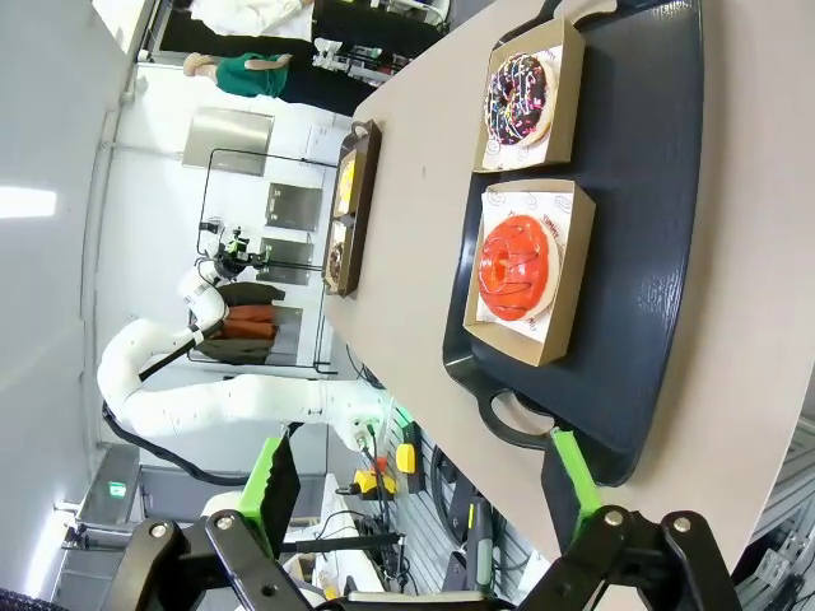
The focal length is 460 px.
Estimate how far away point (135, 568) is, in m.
0.07
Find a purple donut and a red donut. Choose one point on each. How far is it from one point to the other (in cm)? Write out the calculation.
Purple donut: pixel (521, 97), depth ≈ 37.8 cm
Red donut: pixel (516, 266), depth ≈ 38.5 cm
Gap across the image ≈ 15.6 cm
Depth gap = 38.5 - 37.8 = 0.7 cm
Straight-line distance = sqrt(gap across the image^2 + depth gap^2) = sqrt(15.6^2 + 0.7^2) = 15.6 cm
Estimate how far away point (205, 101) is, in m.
3.70
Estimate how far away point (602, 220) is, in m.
0.34
